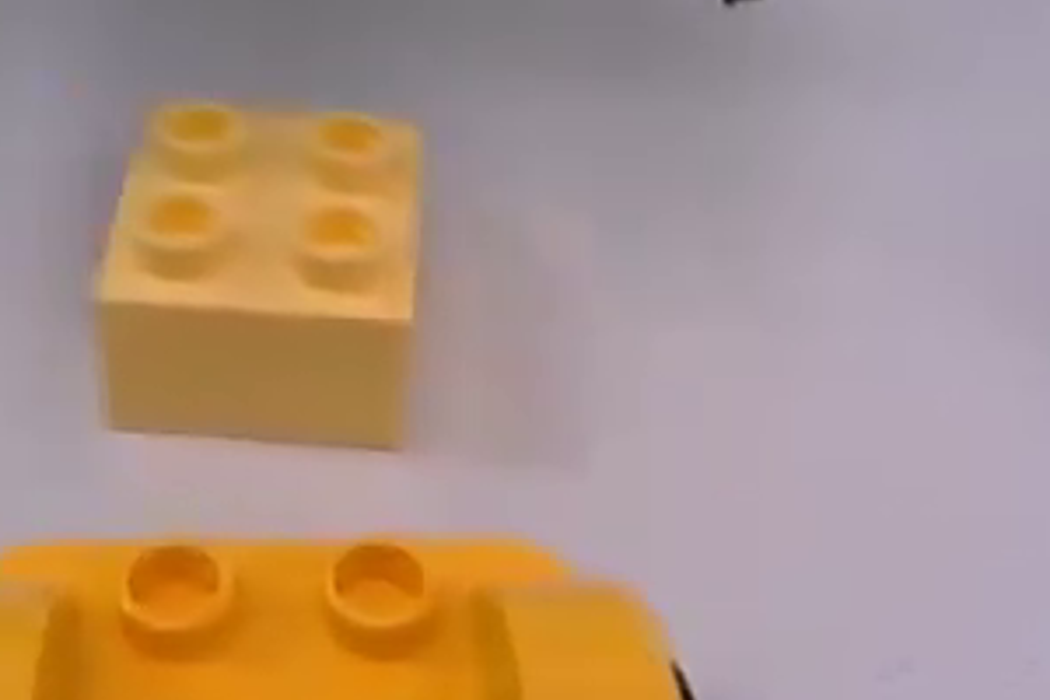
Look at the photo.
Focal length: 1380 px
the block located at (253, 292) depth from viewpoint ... 0.140 metres
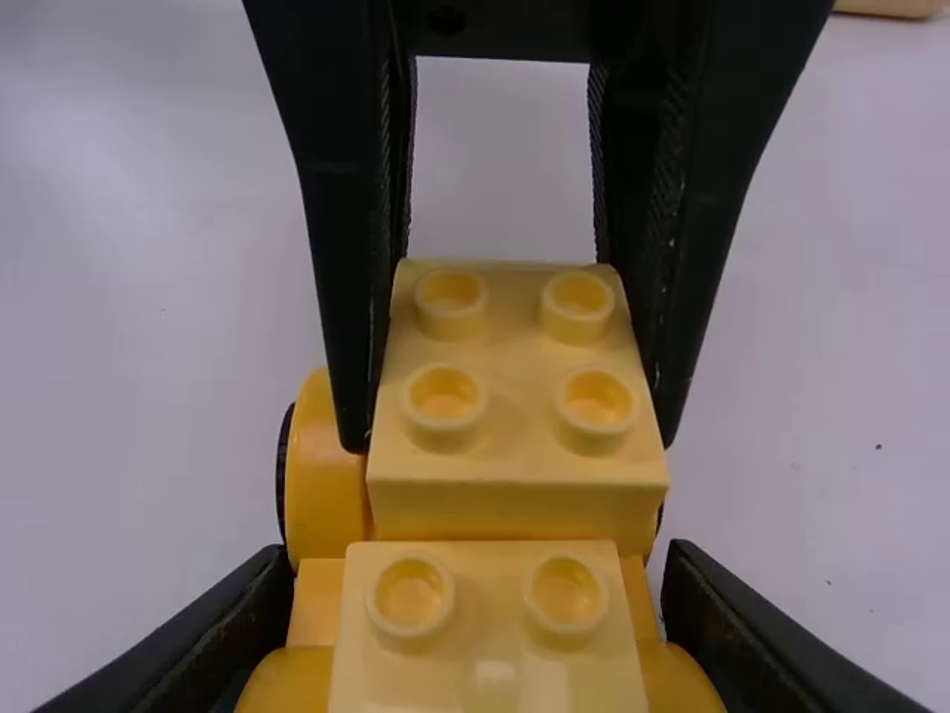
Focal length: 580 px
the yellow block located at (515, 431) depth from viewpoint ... 0.071 metres
